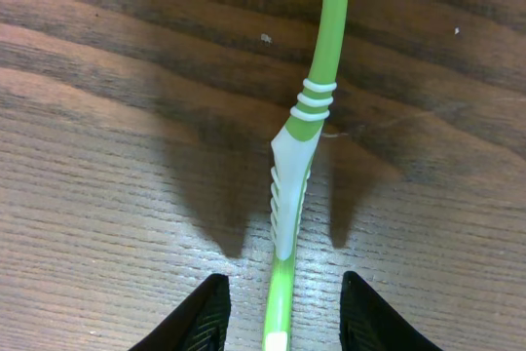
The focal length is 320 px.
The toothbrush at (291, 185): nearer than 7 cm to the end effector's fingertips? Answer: Yes.
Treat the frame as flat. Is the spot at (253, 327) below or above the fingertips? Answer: Below.
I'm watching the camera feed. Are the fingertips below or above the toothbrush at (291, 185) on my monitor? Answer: Below.
